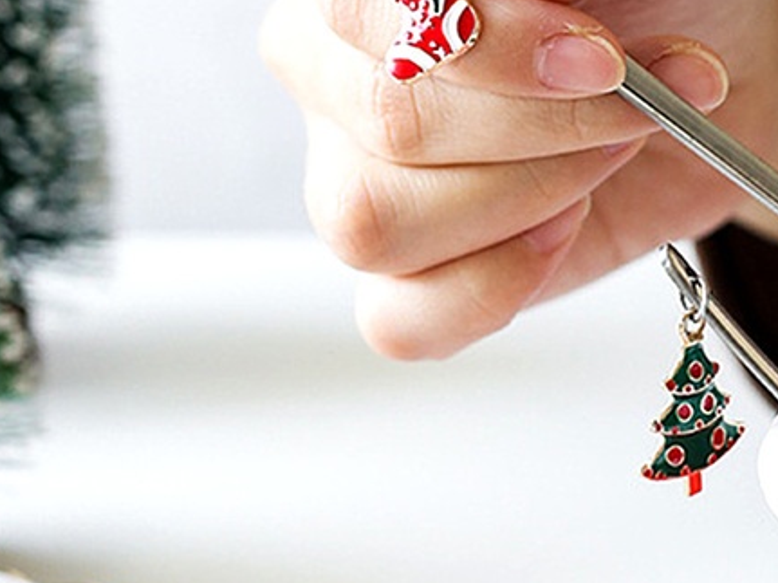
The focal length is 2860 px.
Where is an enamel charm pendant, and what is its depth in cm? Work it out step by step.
Pixel: (692, 414)
Edge pixels: (688, 493), (699, 309)
Size in pixels = √((699 - 688)² + (493 - 309)²) = 184 px
True size ≈ 2.3 cm
Depth = focal length · true size / size in pixels = 2860 · 2.3 / 184 = 35.7 cm
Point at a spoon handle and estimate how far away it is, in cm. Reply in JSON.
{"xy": [722, 152], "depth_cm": 37.1}
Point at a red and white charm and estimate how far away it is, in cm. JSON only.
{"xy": [434, 15], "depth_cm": 38.2}
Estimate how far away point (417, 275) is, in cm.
46.0
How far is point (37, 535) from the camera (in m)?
0.50
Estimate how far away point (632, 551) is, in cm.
48.7
